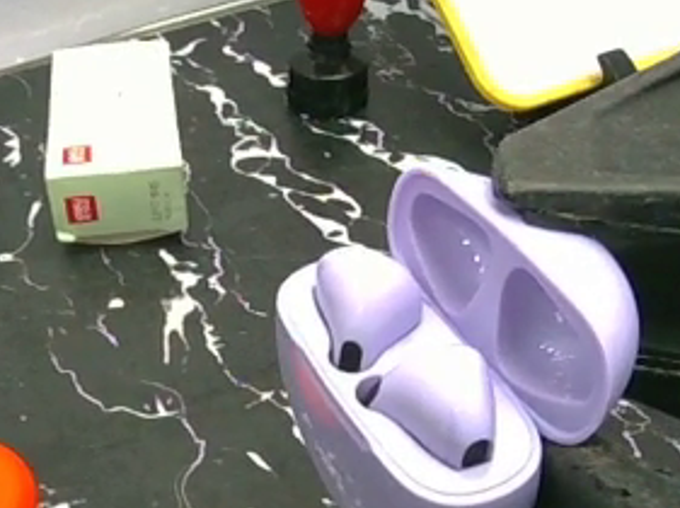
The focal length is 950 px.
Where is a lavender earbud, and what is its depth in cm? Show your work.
Position in the image: (364, 291)
Edges: (321, 317), (420, 291)
Size in pixels = √((420 − 321)² + (317 − 291)²) = 102 px
Physical size ≈ 1.4 cm
Distance = focal length × physical size ÷ size in pixels = 950 × 1.4 ÷ 102 = 13.0 cm
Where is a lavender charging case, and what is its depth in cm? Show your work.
Position in the image: (536, 298)
Edges: (332, 496), (539, 227)
Size in pixels = √((539 − 332)² + (496 − 227)²) = 339 px
Physical size ≈ 4.7 cm
Distance = focal length × physical size ÷ size in pixels = 950 × 4.7 ÷ 339 = 13.2 cm
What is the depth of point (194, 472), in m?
0.318
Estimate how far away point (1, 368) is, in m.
0.356
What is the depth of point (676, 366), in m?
0.137
